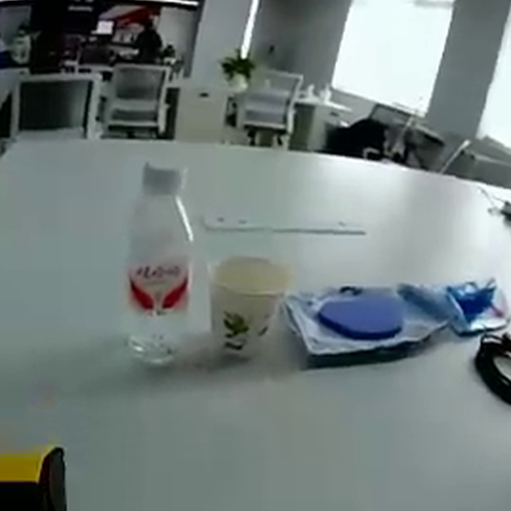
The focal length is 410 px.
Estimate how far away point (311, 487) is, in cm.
26.9
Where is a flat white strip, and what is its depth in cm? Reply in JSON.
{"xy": [281, 224], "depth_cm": 69.2}
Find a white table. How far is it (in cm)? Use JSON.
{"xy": [262, 479], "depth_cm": 26.8}
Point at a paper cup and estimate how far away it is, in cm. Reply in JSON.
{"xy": [246, 304], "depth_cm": 33.9}
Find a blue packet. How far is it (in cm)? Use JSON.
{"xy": [462, 304], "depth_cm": 51.5}
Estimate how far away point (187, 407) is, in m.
0.314
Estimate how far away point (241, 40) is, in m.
5.042
